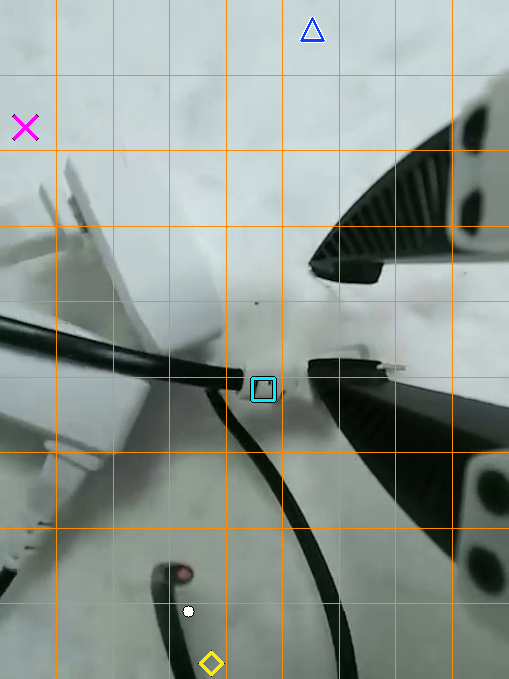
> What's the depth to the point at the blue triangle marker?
142 mm
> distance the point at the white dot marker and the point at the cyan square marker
65 mm
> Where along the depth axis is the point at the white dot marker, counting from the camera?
130 mm
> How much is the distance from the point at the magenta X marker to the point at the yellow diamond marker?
153 mm
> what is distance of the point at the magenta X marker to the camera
129 mm
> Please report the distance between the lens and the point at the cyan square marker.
120 mm
